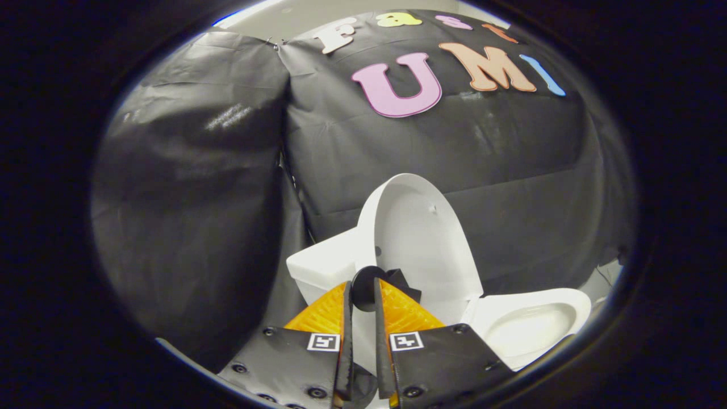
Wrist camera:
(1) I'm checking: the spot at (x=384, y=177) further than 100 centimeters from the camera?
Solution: no
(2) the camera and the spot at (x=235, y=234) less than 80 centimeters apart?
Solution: yes
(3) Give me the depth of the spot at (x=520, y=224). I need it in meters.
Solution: It's roughly 0.506 meters from the lens.
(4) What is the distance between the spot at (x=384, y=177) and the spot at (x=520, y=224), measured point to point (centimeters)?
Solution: They're about 54.4 centimeters apart.
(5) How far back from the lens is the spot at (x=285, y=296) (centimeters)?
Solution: About 41.7 centimeters from the camera.
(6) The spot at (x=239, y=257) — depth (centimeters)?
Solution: About 36.5 centimeters from the camera.
